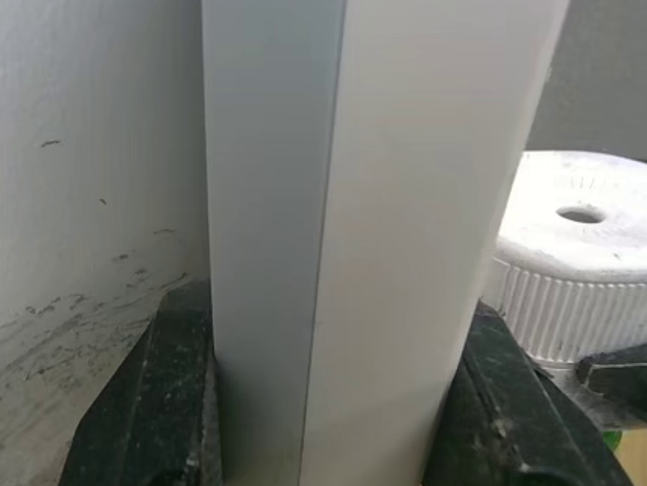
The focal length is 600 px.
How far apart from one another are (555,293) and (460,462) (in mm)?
53

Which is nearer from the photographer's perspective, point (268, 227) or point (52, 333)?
point (268, 227)

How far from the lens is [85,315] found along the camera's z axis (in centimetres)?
9.2

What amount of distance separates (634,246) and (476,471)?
0.230ft

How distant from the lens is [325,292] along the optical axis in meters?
0.059

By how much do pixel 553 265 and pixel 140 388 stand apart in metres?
0.078

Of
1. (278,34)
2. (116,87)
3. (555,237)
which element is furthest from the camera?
(555,237)

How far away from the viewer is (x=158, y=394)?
6.3 cm

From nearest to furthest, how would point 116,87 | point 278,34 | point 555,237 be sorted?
point 278,34, point 116,87, point 555,237

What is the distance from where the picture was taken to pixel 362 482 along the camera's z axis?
0.250 feet

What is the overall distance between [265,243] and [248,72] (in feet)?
0.054

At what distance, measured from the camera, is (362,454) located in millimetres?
73

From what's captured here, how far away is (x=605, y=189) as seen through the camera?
5.37 inches

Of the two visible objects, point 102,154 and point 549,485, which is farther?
point 102,154

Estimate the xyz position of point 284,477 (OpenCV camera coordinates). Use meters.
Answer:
(-0.005, 0.029, 0.074)

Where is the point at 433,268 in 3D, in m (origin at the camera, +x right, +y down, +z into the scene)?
(0.011, 0.002, 0.061)

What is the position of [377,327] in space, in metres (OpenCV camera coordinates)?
(0.005, 0.009, 0.062)

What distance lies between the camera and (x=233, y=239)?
6.2cm

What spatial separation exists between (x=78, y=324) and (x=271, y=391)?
0.131ft

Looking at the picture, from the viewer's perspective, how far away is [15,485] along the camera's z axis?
0.093 metres

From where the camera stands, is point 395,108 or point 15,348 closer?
point 395,108

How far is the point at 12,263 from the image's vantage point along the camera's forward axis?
0.077m
